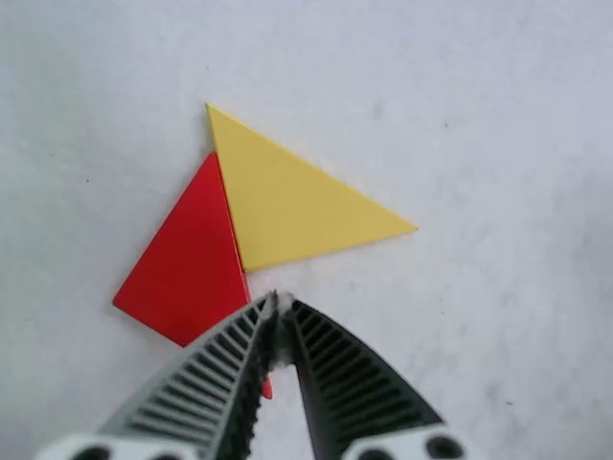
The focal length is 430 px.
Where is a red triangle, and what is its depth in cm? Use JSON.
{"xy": [187, 260], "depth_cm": 15.9}
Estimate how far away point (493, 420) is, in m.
0.16
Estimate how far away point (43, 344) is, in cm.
15.9
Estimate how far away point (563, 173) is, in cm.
16.0
